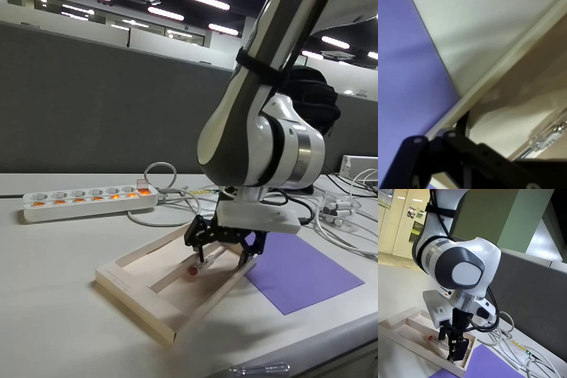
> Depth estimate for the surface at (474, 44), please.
about 14.3 cm
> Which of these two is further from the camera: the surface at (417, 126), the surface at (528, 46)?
the surface at (417, 126)
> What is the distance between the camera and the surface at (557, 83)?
about 15.2 cm
